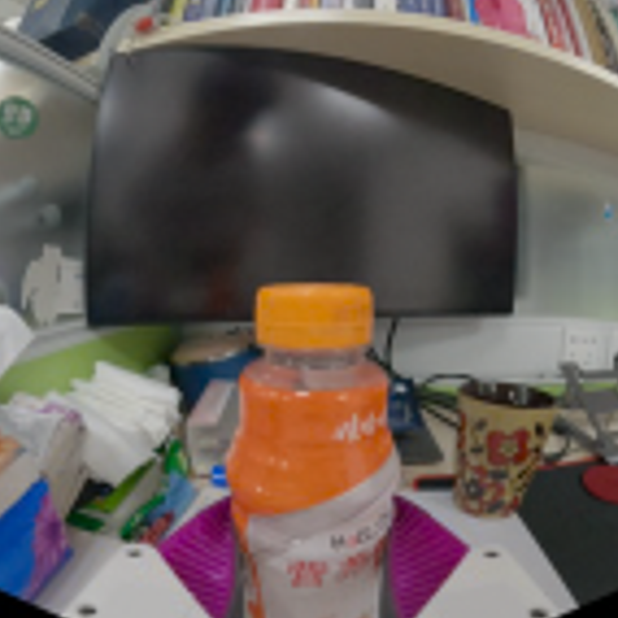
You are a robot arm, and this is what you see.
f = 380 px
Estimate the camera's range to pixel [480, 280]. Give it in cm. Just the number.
48.2
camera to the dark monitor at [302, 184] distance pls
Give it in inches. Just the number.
16.1
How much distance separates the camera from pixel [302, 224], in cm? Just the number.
41.5
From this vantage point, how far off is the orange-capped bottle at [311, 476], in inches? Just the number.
3.7
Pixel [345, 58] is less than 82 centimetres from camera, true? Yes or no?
yes
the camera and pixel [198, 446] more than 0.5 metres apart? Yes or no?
no
